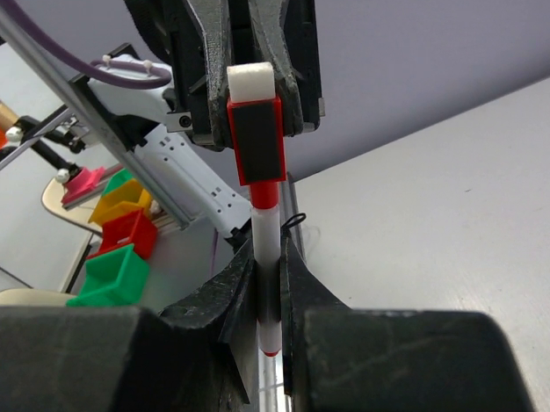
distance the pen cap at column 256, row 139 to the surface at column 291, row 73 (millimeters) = 22
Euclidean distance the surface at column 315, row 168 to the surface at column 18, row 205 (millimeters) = 2347
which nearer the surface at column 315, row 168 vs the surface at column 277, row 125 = surface at column 277, row 125
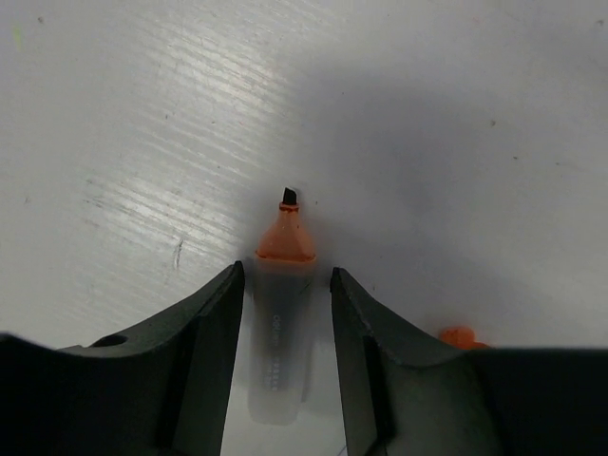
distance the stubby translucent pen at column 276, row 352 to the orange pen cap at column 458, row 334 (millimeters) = 77
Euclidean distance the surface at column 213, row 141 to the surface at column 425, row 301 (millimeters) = 106
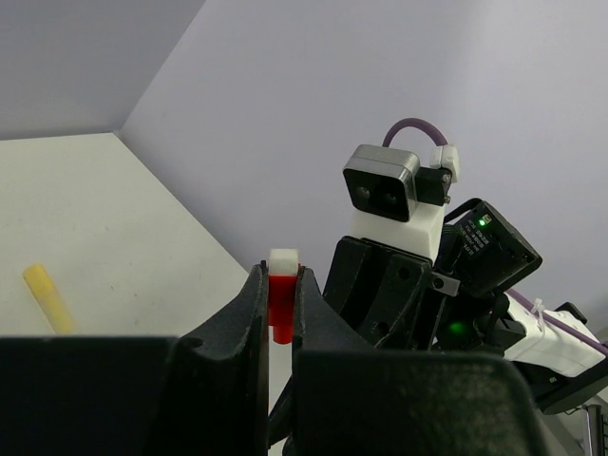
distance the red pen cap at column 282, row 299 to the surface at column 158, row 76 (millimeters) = 814
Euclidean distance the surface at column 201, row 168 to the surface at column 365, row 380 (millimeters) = 833
